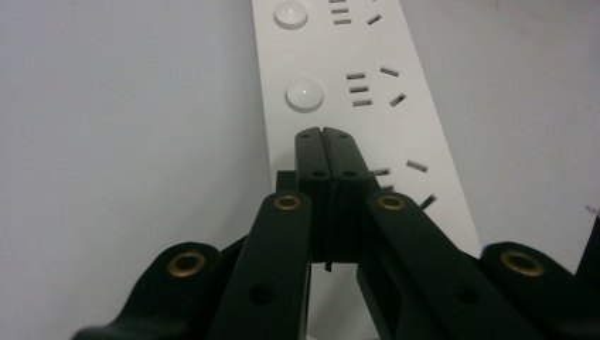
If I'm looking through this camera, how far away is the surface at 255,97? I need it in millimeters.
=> The camera sees the surface at 255,97 at a depth of 158 millimeters.
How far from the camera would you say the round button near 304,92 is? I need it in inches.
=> The round button near 304,92 sits 4.7 inches from the camera.
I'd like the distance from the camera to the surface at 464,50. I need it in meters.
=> From the viewpoint of this photo, the surface at 464,50 is 0.169 meters away.
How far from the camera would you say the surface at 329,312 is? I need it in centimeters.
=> The camera is separated from the surface at 329,312 by 8.9 centimeters.
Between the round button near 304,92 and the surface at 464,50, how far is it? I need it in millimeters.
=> The round button near 304,92 lies at a distance from the surface at 464,50 of about 108 millimeters.
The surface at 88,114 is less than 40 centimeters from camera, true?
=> Yes
